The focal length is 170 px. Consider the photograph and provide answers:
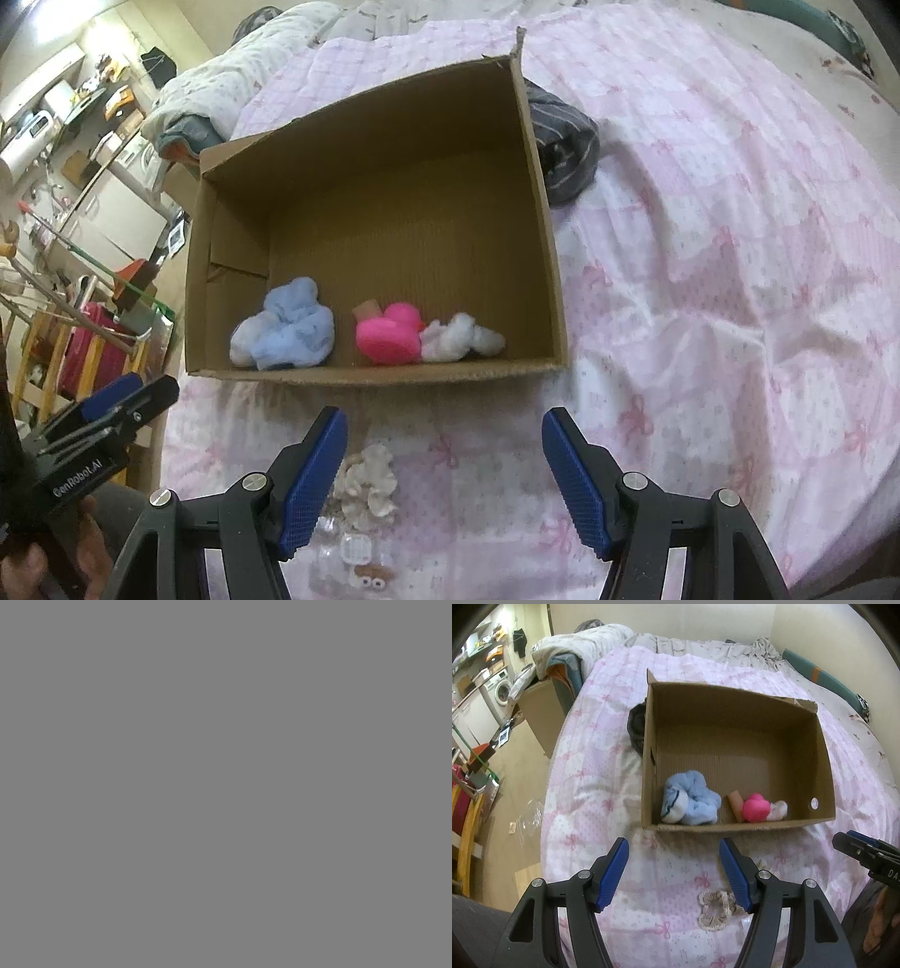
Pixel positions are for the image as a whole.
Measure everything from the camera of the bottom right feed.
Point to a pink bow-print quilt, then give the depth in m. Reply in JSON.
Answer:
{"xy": [597, 778], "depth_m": 0.280}

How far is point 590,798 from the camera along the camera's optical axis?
256 mm

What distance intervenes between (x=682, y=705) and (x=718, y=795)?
0.470 feet

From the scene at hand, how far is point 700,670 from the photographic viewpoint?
0.536 metres

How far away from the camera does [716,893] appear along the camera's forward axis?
0.189m

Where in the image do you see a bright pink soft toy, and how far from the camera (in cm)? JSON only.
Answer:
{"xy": [756, 811], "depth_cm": 22.5}

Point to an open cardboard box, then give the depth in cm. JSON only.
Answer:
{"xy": [735, 828], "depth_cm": 17.0}

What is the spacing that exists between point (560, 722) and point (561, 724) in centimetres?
2.2

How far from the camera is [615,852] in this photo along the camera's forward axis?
3.80 inches

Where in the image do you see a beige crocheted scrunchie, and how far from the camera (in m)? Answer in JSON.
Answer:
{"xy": [715, 911], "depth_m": 0.179}

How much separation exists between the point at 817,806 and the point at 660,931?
0.991 ft

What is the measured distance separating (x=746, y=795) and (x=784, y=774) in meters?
0.099

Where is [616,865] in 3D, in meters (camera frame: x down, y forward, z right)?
(0.042, 0.092, -0.034)

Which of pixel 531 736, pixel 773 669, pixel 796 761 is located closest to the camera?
pixel 796 761

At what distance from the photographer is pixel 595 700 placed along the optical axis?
1.213 feet

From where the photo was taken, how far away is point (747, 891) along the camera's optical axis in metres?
0.065

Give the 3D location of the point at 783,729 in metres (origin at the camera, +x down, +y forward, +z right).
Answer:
(-0.125, 0.265, 0.209)

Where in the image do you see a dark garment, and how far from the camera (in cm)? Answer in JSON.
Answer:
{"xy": [637, 727], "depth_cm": 31.1}

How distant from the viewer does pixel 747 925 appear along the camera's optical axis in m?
0.160

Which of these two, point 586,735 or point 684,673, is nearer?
point 586,735

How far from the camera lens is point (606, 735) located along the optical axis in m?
0.335

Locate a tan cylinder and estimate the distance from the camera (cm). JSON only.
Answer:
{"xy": [735, 801], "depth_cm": 25.6}

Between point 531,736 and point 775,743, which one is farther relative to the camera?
point 531,736
